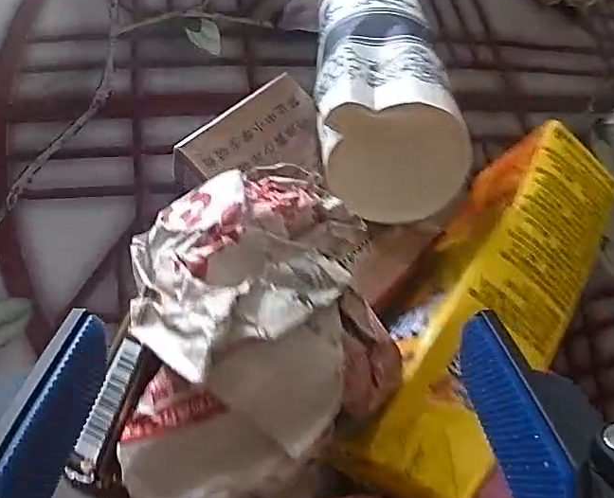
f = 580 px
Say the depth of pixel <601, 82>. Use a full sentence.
The estimated depth of pixel <601, 82> from the camera is 29.2 cm.
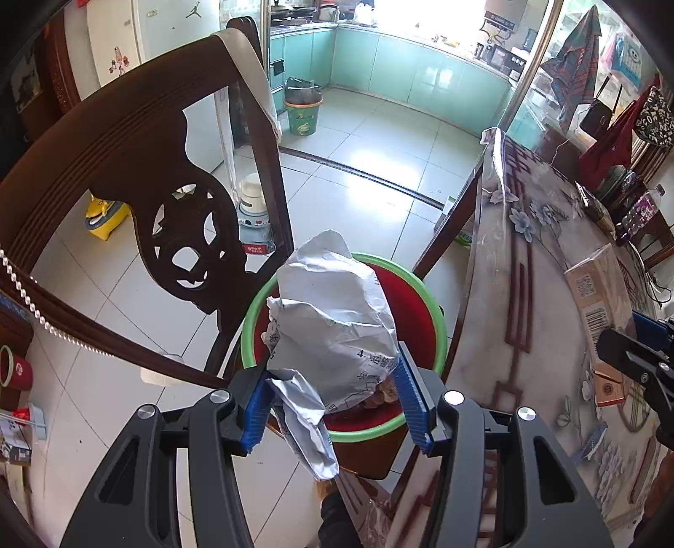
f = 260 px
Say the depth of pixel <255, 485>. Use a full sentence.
The estimated depth of pixel <255, 485> from the camera is 67.1 cm.
